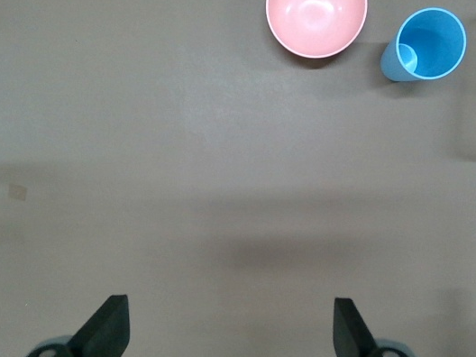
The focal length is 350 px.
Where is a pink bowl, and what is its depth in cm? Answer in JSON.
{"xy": [315, 5], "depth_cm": 50.3}
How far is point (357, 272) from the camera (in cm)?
56.3
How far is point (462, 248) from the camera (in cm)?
55.3
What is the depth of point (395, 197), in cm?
54.7
